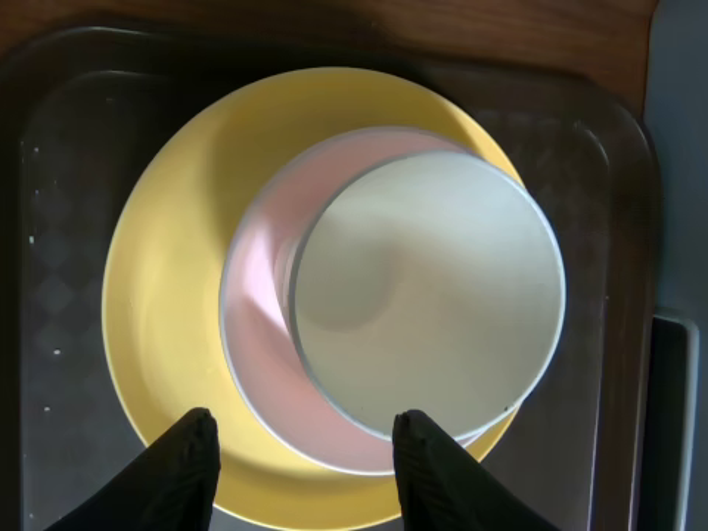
If the robot picked up the black tray at pixel x=89, y=95, would it need to carry it left or right to reach the plate at pixel x=207, y=174?
=> right
down or up in the image to keep the gripper away from the plate at pixel x=207, y=174?
=> down
